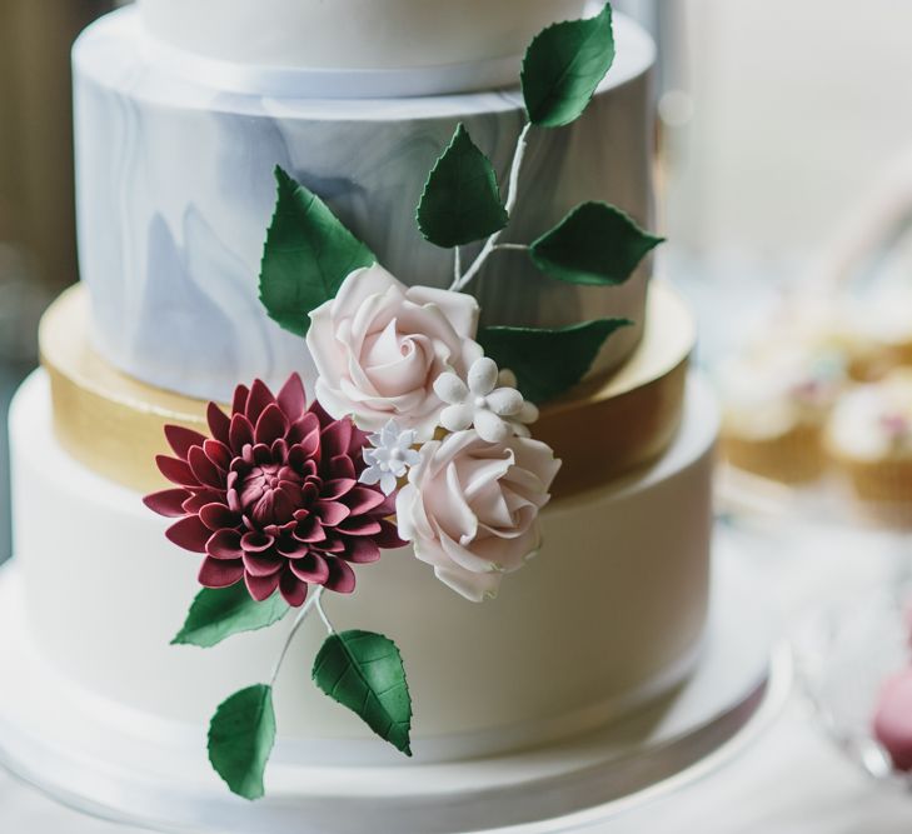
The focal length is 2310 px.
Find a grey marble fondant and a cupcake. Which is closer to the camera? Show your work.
Grey marble fondant: at (354, 160), depth ≈ 75.3 cm
Cupcake: at (780, 410), depth ≈ 123.9 cm
Depths: 75.3 < 123.9
Closer to the camera: grey marble fondant
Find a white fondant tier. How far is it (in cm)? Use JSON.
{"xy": [447, 642], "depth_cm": 79.2}
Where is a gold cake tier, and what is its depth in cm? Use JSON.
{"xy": [564, 423], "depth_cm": 79.4}
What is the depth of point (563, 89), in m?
0.752
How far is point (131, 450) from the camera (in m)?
0.800
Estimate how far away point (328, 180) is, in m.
0.755
